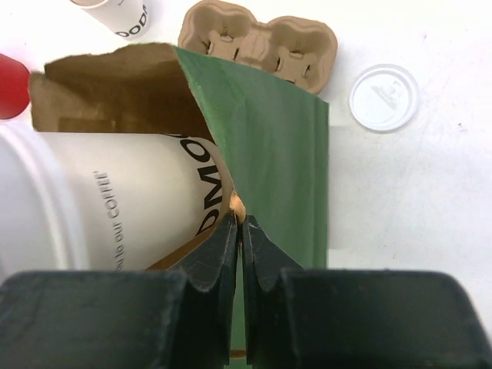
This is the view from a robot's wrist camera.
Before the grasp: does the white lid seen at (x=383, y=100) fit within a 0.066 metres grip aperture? Nope.
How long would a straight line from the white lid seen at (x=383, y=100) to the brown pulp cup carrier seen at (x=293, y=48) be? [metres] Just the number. 0.149
